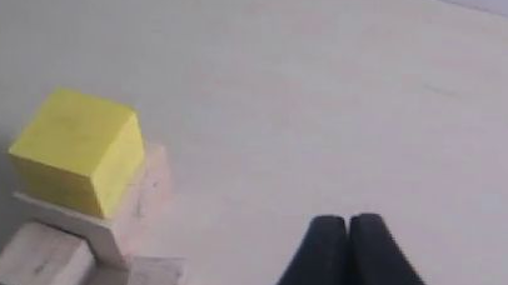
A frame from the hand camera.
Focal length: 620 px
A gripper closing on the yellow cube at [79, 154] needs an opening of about 3.3 inches.
